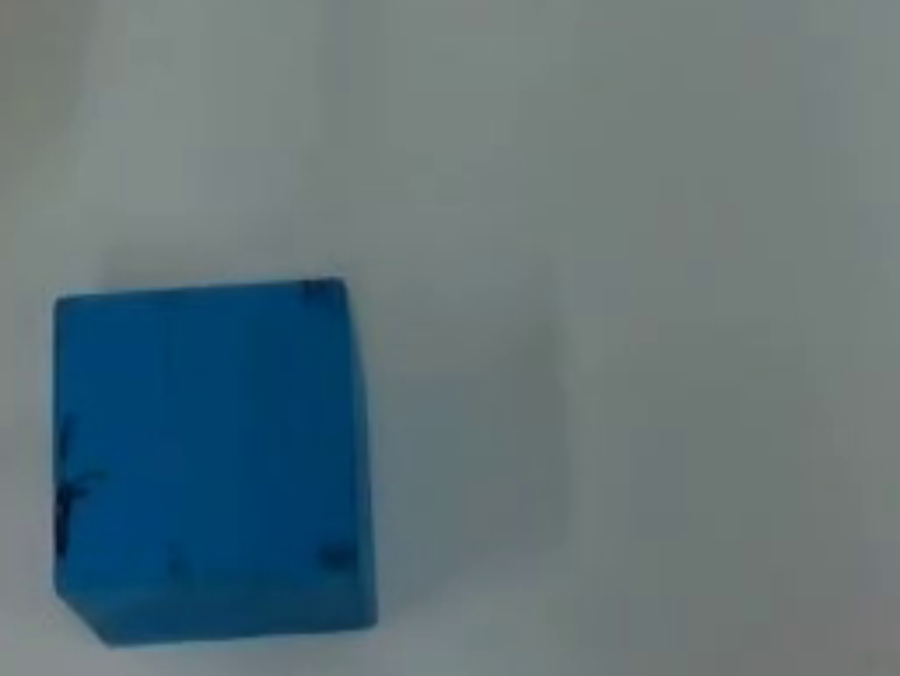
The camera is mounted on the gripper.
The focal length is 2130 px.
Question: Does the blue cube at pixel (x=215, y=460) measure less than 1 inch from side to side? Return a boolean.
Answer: false

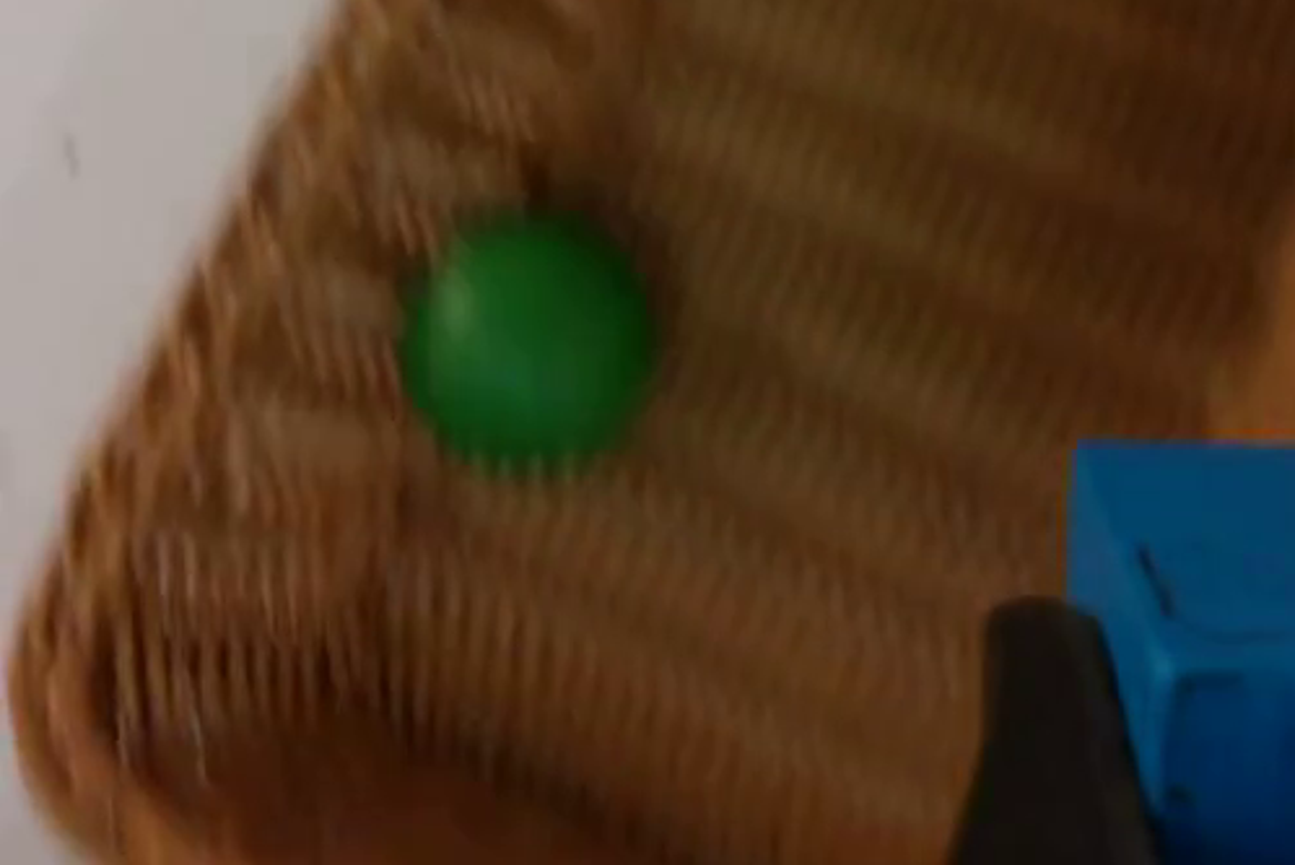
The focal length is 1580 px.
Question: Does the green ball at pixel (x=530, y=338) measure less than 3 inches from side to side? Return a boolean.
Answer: true

